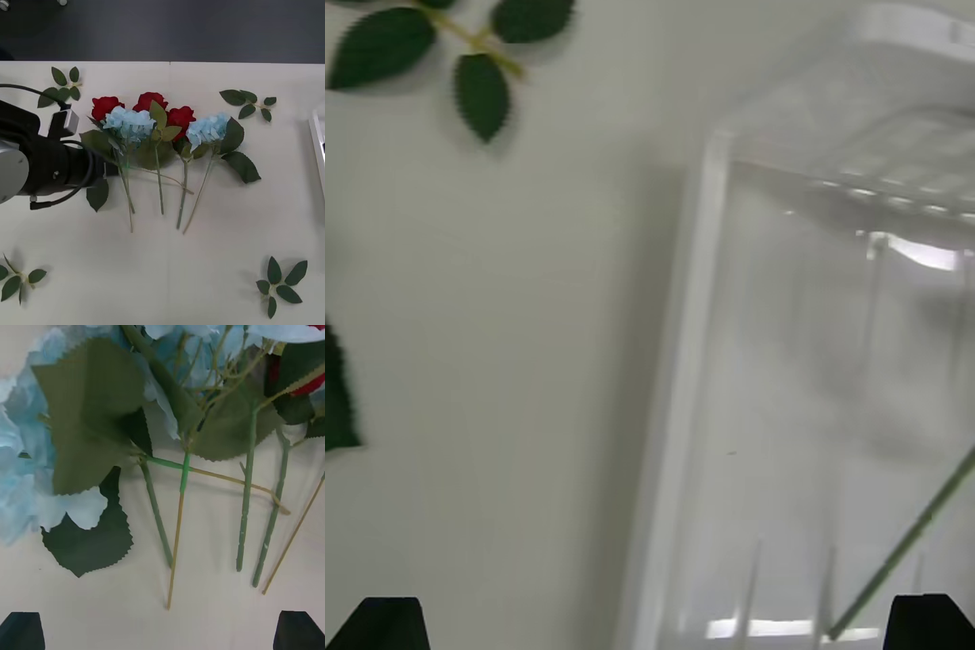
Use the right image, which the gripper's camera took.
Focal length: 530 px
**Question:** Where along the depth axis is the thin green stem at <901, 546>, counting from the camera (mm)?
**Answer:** 313 mm

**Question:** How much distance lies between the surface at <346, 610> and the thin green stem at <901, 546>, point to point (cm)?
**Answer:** 31.2 cm

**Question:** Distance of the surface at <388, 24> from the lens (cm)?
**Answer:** 26.2 cm

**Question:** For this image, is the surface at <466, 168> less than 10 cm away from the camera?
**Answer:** no

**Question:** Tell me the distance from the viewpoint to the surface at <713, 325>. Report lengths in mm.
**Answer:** 292 mm

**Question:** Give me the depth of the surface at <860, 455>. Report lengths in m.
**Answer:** 0.309 m

